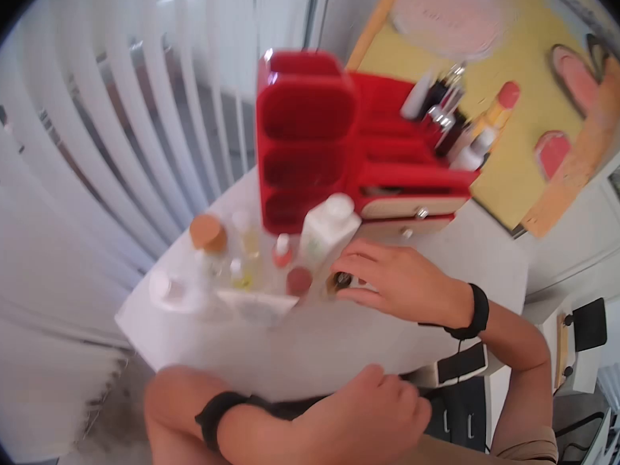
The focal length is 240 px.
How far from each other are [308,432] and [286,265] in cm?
28.6

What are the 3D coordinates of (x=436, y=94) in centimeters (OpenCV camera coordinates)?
(19.7, -22.3, 30.3)

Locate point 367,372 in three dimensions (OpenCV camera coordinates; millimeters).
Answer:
(48, 118, 177)

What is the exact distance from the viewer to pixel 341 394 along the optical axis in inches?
5.72

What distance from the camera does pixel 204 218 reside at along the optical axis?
33.2cm

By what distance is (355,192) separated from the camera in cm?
31.9

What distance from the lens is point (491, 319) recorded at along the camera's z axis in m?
0.23

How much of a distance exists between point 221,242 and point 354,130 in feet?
0.82

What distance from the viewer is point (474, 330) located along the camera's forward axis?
219 mm

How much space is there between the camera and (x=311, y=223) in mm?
281

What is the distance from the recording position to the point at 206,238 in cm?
32.8

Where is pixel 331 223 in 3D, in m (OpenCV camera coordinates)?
(0.024, -0.010, 0.266)

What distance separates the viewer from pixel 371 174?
0.32m

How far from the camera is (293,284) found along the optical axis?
0.961ft
